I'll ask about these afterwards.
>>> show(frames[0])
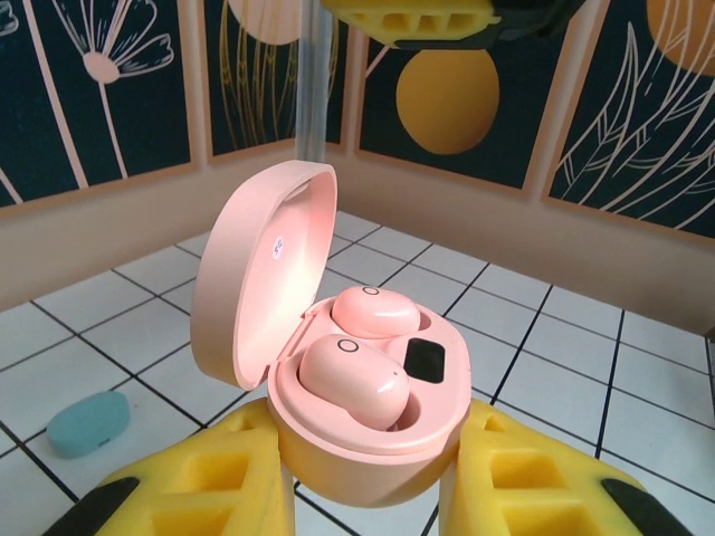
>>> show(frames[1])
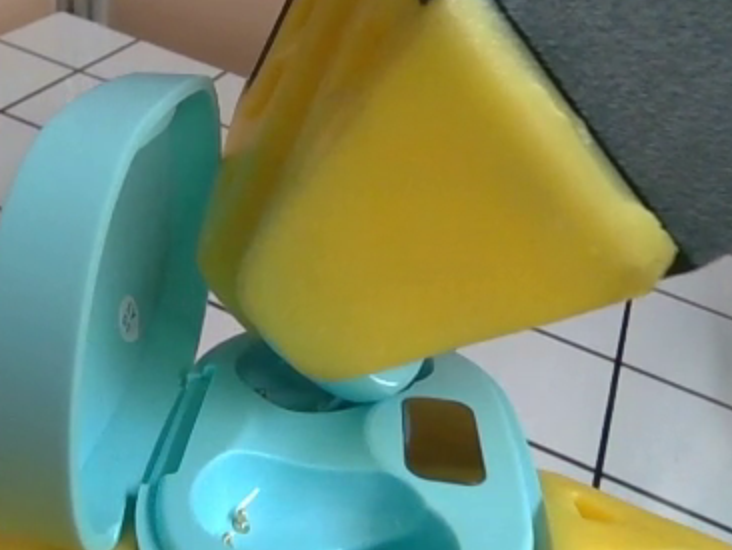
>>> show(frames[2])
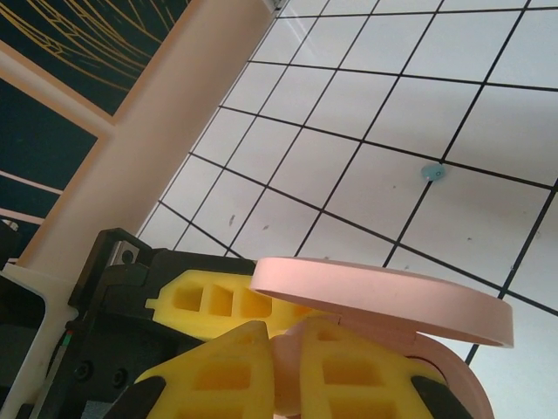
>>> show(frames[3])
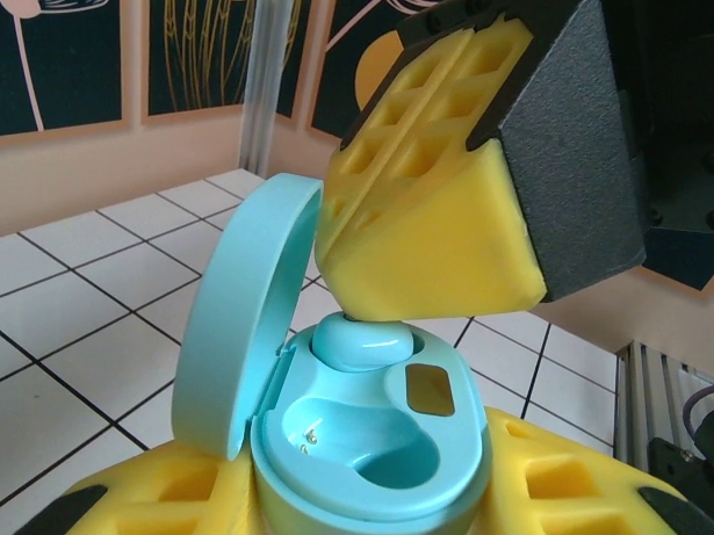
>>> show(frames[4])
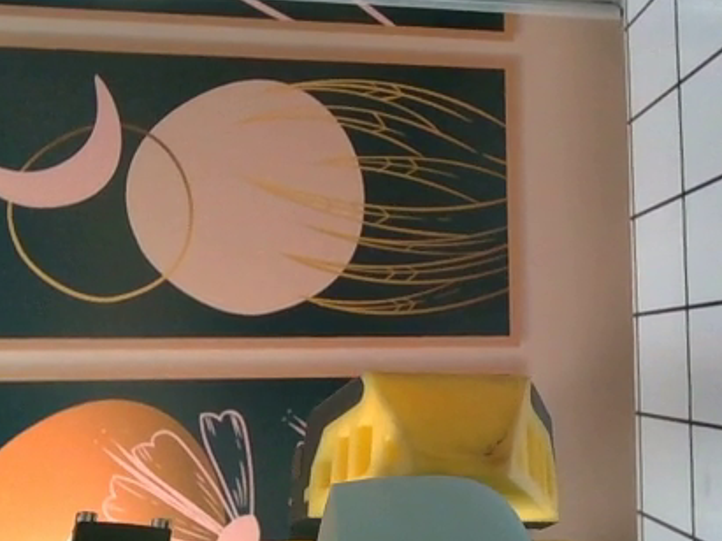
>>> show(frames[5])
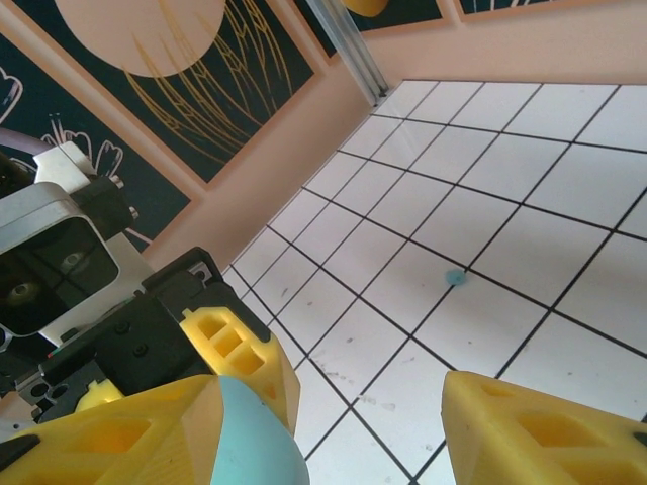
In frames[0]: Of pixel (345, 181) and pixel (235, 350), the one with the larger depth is pixel (345, 181).
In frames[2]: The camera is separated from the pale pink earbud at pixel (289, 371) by 7.6 cm.
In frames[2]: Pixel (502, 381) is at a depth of 26.4 cm.
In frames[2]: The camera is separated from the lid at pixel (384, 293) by 6.4 cm.
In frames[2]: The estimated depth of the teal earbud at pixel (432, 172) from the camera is 35.5 cm.
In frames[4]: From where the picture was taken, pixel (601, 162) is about 78.8 cm away.
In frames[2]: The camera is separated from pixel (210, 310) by 12.3 cm.
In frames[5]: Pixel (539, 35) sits 51.6 cm from the camera.
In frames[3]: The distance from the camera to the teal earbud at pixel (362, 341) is 8.9 cm.
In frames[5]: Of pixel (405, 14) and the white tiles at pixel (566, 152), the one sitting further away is pixel (405, 14).
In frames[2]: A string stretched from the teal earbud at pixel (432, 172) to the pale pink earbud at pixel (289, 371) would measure 33.0 cm.
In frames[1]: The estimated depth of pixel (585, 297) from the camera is 7.3 cm.
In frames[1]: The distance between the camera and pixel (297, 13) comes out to 11.1 cm.
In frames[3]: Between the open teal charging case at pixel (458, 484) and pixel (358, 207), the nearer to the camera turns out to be the open teal charging case at pixel (458, 484).
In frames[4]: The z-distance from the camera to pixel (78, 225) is 76.0 cm.
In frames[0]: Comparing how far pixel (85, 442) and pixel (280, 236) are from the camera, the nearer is pixel (280, 236).
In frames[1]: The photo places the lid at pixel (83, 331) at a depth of 5.4 cm.
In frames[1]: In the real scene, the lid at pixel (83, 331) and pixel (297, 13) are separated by 7.2 cm, point to point.
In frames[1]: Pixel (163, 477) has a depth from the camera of 7.2 cm.
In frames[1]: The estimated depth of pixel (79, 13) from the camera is 80.8 cm.
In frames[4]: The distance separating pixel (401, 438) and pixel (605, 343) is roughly 68.7 cm.
